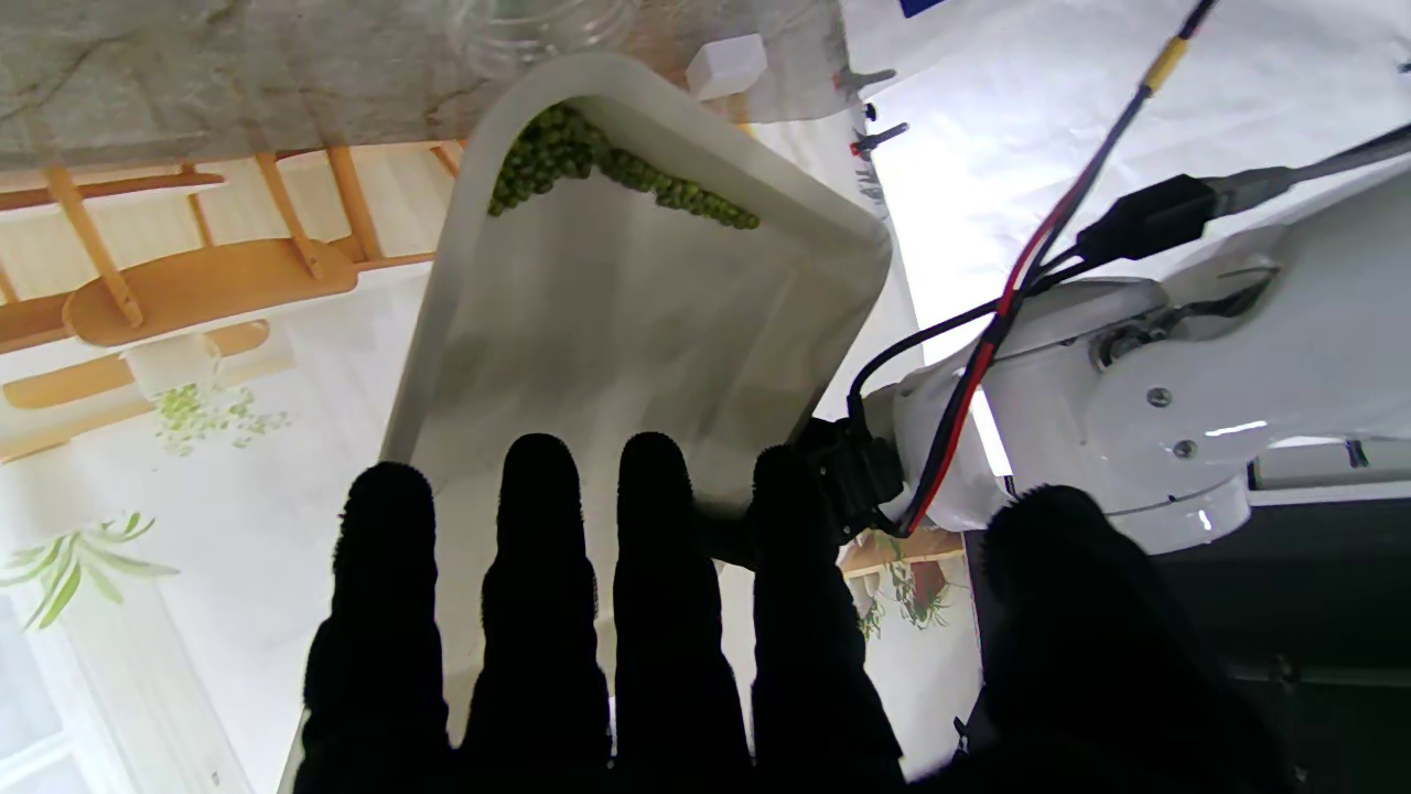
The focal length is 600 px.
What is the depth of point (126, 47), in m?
0.302
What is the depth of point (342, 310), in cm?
47.5
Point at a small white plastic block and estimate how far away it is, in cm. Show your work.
Location: (728, 64)
Opposite edges: (687, 76), (765, 57)
Span in pixels = √((765 − 687)² + (76 − 57)²) = 80 px
Actual span ≈ 7.6 cm
Depth = focal length × actual span ÷ span in pixels = 600 × 7.6 ÷ 80 = 57.0 cm
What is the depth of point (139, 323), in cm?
40.4
